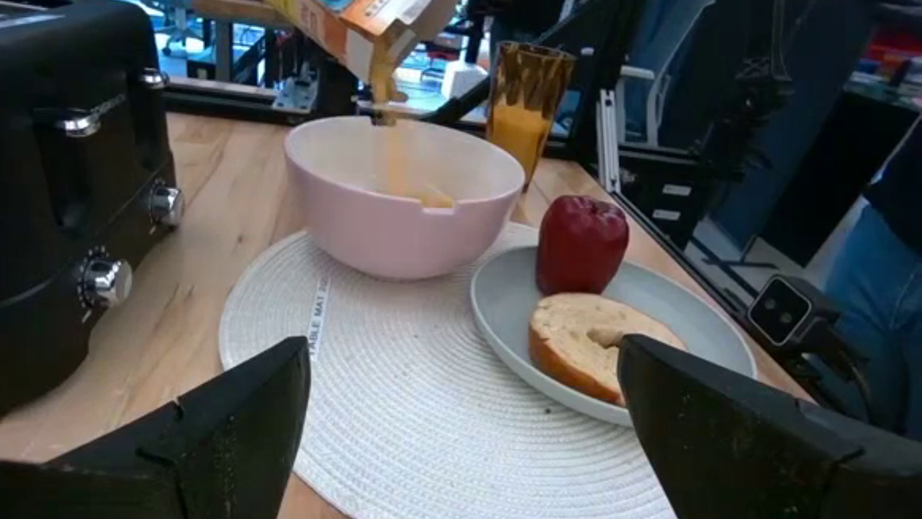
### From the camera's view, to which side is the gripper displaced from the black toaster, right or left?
right

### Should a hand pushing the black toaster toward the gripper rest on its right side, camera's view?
no

